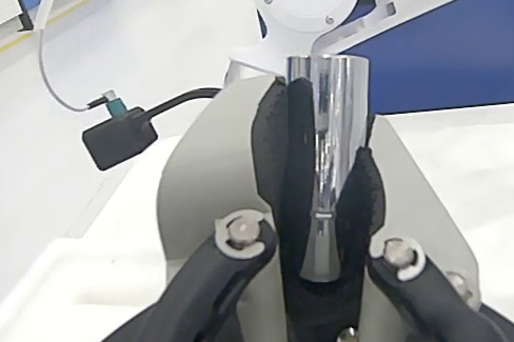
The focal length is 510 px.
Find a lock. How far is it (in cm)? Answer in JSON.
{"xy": [332, 120], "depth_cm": 11.0}
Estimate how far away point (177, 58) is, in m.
2.95
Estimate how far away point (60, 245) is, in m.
0.52
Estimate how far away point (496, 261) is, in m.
0.46
